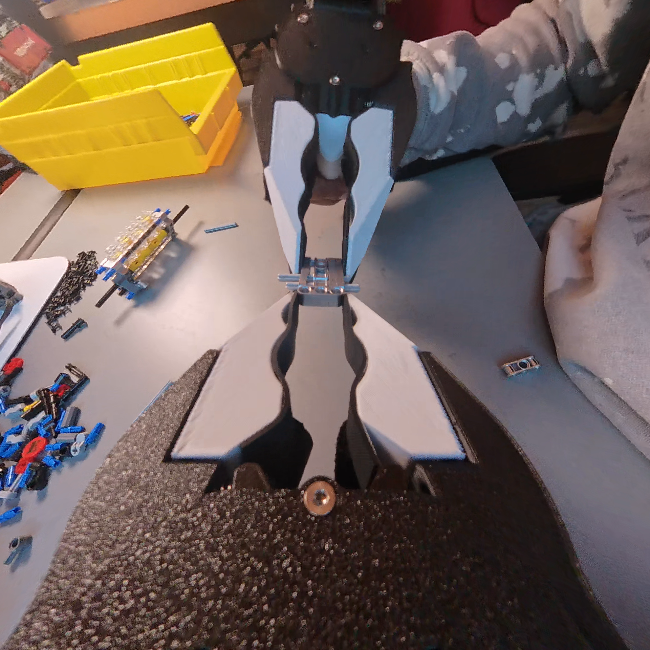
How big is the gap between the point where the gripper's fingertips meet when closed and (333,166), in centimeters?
11.1

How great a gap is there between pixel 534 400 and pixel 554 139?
0.369m

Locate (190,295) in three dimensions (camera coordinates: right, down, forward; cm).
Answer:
(-13.7, -3.0, 27.7)

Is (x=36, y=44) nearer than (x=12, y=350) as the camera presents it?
No

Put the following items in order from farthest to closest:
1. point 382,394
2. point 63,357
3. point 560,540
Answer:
point 63,357, point 382,394, point 560,540

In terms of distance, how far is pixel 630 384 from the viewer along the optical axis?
0.141 metres

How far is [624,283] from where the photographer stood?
0.159 meters

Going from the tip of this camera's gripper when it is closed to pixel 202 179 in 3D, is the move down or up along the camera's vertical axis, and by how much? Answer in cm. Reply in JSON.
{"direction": "up", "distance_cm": 19.3}

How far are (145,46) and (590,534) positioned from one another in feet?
2.405

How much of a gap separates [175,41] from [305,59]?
1.436ft

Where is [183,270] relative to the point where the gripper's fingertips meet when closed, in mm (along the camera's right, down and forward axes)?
(-155, -45, 145)

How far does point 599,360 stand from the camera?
6.03 inches

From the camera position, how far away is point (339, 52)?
0.156 meters

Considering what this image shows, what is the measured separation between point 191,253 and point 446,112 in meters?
0.287

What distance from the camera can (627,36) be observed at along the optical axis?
205 mm

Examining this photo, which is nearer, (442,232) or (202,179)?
(442,232)

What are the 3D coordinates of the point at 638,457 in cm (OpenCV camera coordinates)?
(17.5, 7.4, 15.2)

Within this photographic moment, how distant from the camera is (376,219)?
6.17 inches

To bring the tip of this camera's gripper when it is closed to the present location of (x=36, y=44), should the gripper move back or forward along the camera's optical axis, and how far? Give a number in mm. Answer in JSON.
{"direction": "forward", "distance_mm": 286}

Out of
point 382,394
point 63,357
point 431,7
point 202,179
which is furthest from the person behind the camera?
point 431,7

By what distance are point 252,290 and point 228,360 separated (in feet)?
0.606

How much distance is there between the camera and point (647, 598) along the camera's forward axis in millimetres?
126

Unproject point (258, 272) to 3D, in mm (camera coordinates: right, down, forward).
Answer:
(-67, -54, 277)

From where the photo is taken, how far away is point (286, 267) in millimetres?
274

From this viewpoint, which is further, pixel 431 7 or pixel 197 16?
pixel 431 7

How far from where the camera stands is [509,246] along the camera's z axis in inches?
9.46

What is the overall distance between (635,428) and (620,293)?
7.6cm
